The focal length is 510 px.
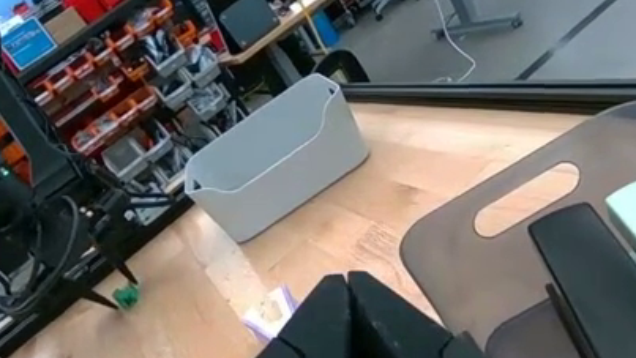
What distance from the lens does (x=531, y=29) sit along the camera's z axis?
2705 millimetres

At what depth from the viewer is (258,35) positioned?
7.580 ft

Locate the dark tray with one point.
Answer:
[497, 218]

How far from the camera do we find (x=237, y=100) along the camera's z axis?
241.5 centimetres

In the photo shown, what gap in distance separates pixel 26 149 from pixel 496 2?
3226mm

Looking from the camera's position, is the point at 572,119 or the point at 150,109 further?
the point at 150,109

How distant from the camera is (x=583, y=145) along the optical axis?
0.252 metres

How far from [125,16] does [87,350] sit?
1.908m

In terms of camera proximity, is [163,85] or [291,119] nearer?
[291,119]

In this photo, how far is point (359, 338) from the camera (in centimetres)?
8.5

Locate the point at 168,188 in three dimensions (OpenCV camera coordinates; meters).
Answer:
(-0.246, 0.016, 0.824)

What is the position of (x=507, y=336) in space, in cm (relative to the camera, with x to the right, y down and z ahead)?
(10.1, 8.5, 27.3)

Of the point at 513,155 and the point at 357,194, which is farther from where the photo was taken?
the point at 357,194

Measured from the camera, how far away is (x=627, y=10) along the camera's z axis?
7.665 ft

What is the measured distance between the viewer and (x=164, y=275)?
0.598 m

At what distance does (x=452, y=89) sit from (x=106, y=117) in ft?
6.564

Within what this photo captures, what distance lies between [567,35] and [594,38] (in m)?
0.170

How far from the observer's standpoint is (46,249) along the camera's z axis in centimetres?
52.1
